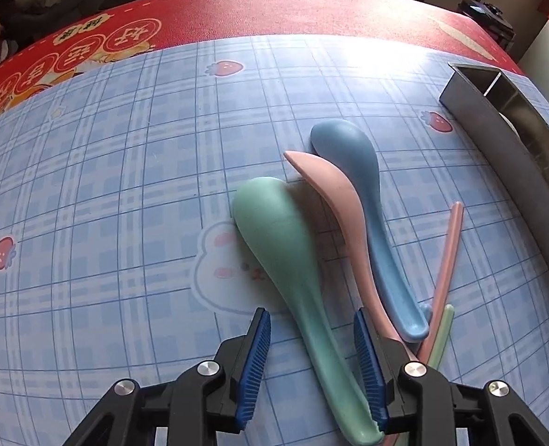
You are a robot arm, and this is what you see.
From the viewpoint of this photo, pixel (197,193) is 16 cm away.
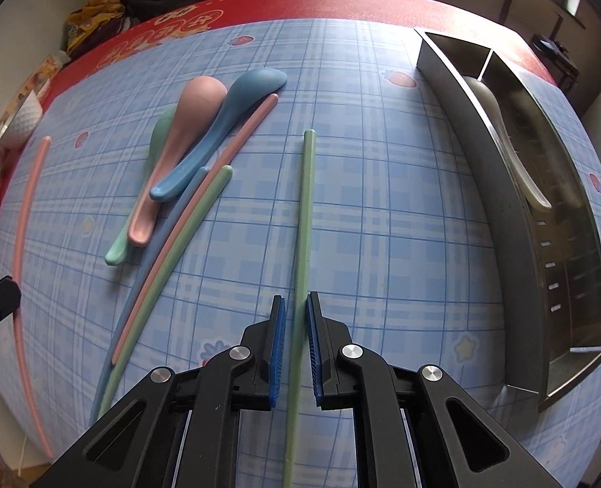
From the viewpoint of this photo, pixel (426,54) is 15 cm away.
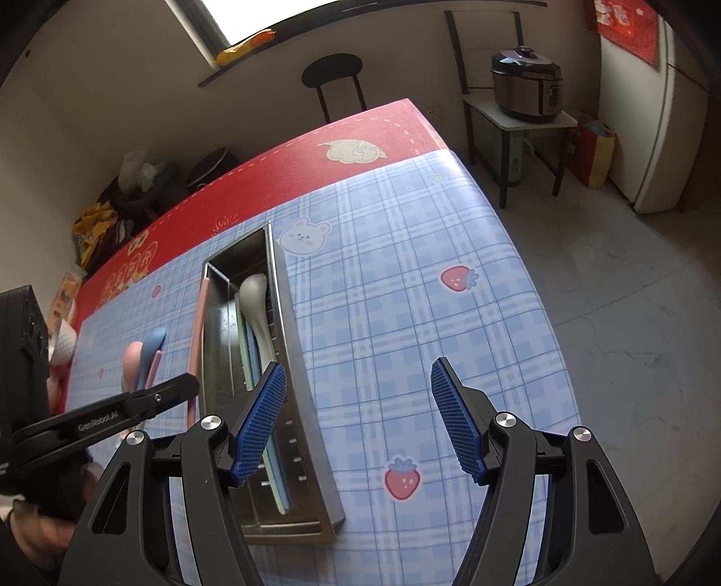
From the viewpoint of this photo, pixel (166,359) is 29 cm away.
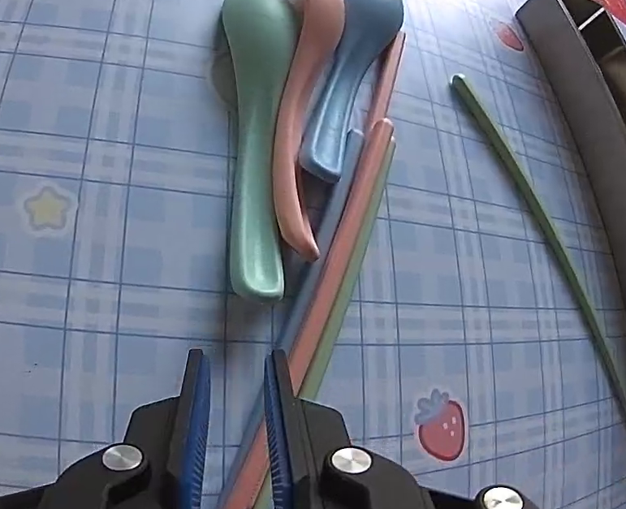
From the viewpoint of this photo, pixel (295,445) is 8 cm away.
